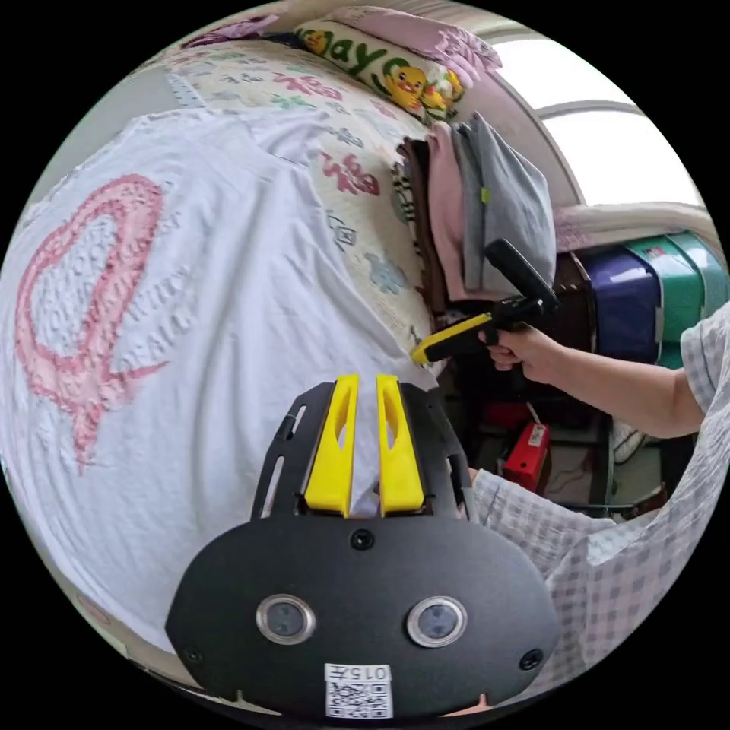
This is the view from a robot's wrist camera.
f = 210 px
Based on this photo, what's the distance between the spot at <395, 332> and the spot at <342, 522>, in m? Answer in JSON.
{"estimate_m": 0.347}
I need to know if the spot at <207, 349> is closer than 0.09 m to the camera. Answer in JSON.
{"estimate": false}
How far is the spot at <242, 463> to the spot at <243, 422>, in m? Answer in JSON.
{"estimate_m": 0.045}
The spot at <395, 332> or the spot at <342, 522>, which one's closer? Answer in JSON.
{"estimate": "spot at <342, 522>"}
